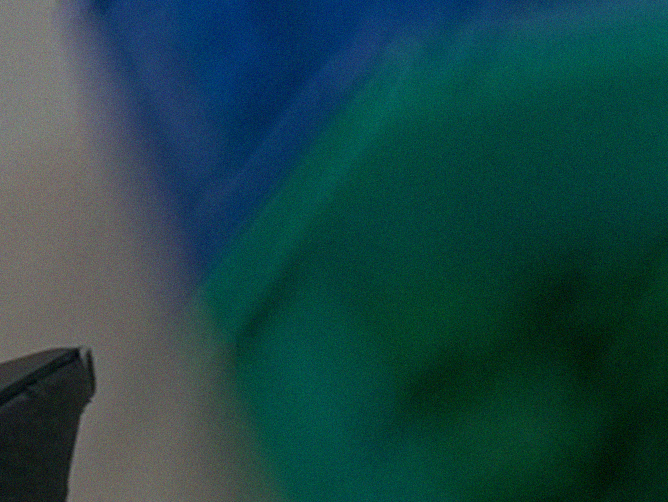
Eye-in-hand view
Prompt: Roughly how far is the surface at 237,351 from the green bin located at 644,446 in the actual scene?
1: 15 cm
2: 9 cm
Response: 2

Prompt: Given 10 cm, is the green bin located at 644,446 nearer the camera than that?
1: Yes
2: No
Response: 2

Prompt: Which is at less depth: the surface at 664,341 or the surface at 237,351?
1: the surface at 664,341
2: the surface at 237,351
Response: 2

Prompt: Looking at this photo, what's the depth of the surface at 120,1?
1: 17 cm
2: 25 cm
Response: 2

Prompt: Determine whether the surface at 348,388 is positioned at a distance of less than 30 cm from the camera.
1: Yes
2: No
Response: 1

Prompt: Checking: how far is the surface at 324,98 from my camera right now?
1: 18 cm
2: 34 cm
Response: 1

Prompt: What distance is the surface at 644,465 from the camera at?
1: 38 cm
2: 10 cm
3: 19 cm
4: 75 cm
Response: 3

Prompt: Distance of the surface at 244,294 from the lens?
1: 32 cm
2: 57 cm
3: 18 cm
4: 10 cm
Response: 3

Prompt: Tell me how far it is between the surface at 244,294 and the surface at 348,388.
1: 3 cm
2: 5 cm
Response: 1

